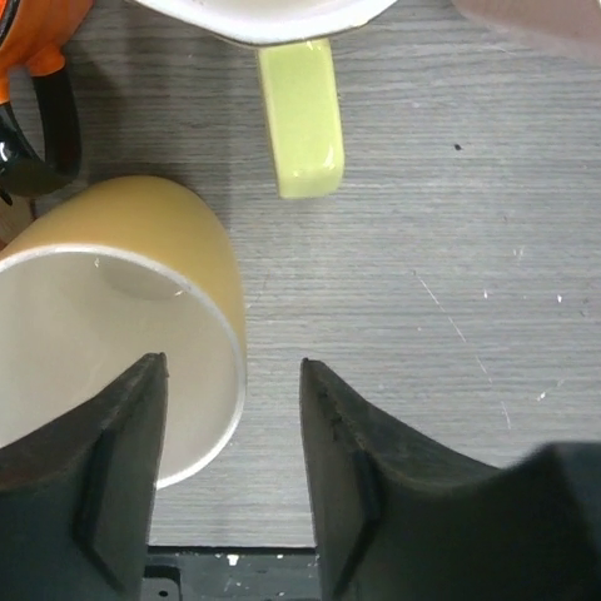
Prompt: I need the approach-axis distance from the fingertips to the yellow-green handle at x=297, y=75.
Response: 0.9in.

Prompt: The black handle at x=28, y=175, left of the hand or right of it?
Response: Left.

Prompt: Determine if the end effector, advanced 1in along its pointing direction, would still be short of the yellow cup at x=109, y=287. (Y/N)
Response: Y.

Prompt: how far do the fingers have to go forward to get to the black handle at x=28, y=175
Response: 1.5in.

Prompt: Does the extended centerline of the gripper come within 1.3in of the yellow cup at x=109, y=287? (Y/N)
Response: N.

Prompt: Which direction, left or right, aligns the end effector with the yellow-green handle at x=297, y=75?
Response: Right.

